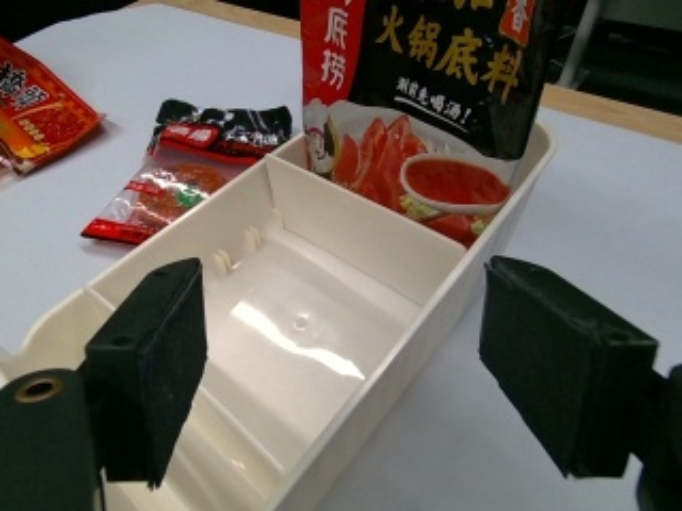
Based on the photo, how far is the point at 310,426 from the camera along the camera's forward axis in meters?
0.215

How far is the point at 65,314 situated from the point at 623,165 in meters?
0.368

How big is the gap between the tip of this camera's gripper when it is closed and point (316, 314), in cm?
14.7

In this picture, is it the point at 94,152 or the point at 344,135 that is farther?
the point at 94,152

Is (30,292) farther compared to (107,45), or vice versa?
(107,45)

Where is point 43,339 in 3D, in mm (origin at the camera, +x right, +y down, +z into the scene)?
(-132, 37, 194)

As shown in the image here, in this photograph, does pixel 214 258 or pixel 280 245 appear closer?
pixel 214 258

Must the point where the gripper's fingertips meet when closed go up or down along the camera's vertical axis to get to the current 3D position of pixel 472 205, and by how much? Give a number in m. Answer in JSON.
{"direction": "up", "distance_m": 0.028}

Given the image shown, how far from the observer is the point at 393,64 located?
208 mm

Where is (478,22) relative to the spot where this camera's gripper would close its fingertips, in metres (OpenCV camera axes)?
(0.050, -0.091, 0.059)

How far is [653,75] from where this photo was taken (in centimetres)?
174.1

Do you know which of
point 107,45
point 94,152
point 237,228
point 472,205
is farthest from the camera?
point 107,45

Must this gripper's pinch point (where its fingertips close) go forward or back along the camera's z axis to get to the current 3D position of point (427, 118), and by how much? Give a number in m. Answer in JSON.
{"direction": "forward", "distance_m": 0.087}

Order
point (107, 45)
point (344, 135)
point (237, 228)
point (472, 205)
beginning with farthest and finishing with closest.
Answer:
point (107, 45) → point (237, 228) → point (344, 135) → point (472, 205)

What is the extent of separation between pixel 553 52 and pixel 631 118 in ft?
1.062

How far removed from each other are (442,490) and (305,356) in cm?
8.7

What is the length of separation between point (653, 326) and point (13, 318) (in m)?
0.359

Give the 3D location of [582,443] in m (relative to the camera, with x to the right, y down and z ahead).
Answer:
(0.036, 0.029, 0.073)

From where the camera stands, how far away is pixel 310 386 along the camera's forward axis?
0.229m

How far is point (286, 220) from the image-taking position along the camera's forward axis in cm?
29.0

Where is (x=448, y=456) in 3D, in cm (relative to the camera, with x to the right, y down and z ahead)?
(4.8, 9.0, 21.1)

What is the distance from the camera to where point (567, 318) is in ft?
0.246

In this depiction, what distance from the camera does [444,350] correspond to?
0.806 ft

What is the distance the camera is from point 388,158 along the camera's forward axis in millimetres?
223

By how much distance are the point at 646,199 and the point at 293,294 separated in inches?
9.60

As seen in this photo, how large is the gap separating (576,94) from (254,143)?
0.303 meters

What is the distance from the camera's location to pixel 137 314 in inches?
2.90
